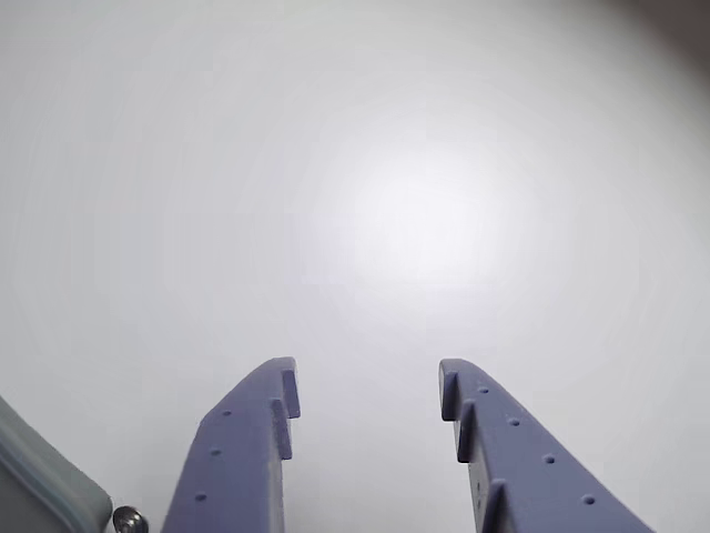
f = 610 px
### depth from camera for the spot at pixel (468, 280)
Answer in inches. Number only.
10.9

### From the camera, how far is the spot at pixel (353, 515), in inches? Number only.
10.2

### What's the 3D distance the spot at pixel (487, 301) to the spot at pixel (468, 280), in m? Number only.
0.013

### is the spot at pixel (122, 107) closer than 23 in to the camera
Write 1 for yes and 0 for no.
1

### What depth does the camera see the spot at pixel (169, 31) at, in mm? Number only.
304

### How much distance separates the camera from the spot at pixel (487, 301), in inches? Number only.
10.9

